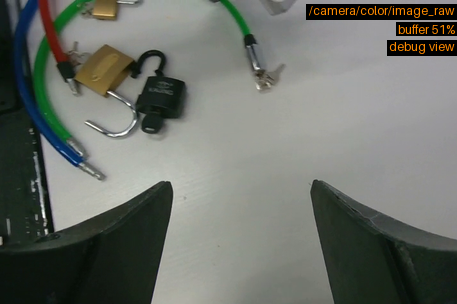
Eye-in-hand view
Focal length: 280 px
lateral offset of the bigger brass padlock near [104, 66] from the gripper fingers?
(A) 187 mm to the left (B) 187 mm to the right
(A)
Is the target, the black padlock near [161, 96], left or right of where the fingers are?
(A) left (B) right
(A)
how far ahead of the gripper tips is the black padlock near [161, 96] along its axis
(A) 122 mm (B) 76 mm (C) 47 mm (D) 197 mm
(D)
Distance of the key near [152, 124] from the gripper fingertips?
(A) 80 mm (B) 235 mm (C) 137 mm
(B)
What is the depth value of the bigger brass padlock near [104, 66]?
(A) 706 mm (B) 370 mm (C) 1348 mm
(B)
